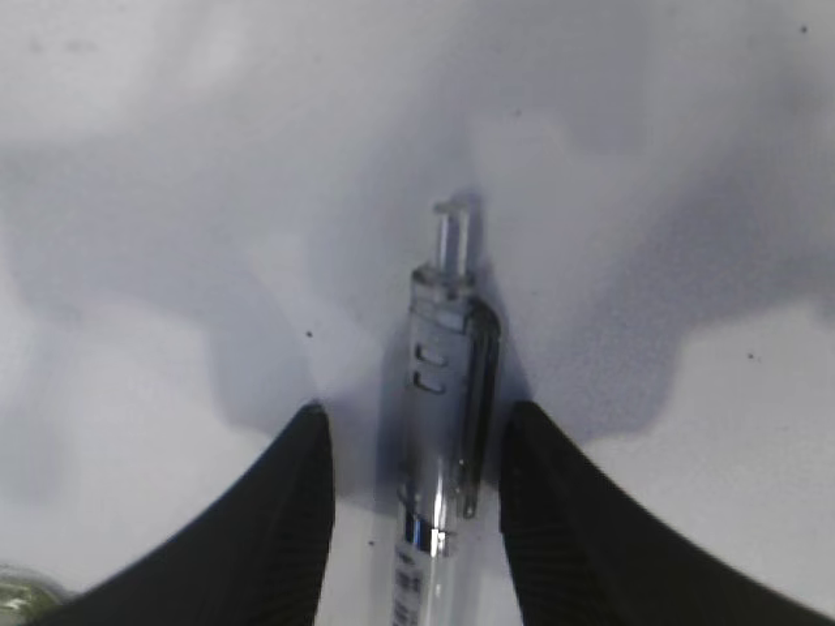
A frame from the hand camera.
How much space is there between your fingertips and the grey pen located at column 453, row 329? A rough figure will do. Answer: Roughly 1in.
